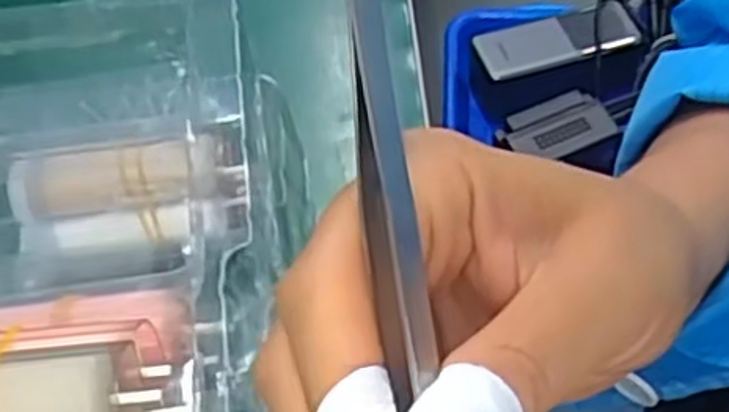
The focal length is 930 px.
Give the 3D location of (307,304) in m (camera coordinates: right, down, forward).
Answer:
(-0.010, 0.017, 0.165)

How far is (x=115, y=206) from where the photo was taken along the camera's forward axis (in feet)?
0.967

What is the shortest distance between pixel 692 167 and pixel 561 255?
0.099 metres

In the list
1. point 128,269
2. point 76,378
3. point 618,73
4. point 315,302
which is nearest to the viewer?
point 315,302

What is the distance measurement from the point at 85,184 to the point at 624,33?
1.667 ft

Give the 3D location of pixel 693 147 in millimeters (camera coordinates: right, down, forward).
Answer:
(97, -18, 266)

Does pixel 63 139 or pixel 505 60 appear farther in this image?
pixel 505 60

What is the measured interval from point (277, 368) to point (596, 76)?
21.70 inches

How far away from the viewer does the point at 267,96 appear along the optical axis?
0.315m

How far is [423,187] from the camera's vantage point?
18.2 cm

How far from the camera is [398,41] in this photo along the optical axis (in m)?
0.364

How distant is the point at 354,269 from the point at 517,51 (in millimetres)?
549

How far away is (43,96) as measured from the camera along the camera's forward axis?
31.5 cm

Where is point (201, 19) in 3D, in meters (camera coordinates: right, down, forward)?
(-0.050, -0.058, 0.304)

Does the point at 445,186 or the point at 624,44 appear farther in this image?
the point at 624,44

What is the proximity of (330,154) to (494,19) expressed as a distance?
447 millimetres

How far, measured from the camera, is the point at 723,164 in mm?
260

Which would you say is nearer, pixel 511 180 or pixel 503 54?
pixel 511 180

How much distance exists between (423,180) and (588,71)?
53.2cm

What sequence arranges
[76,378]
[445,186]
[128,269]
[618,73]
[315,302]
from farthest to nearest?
[618,73]
[128,269]
[76,378]
[445,186]
[315,302]

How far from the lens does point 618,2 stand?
0.718 m

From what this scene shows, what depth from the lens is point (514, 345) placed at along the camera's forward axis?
168 mm

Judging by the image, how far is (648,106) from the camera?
0.311 meters
